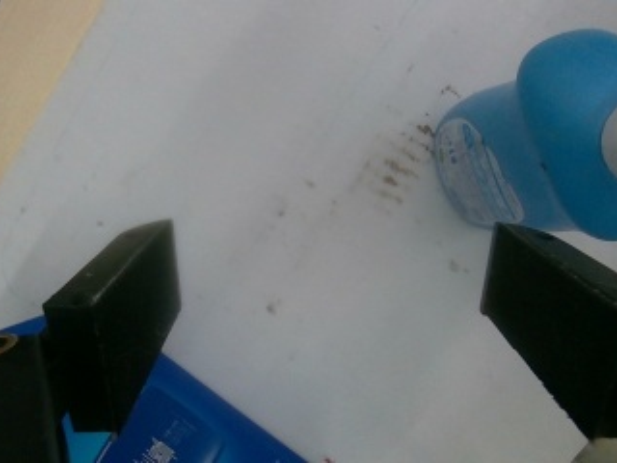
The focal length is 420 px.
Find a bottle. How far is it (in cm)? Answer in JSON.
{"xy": [565, 149], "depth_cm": 15.0}
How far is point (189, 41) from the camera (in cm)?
32.4
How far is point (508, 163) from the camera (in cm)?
19.1
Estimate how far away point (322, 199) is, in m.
0.323
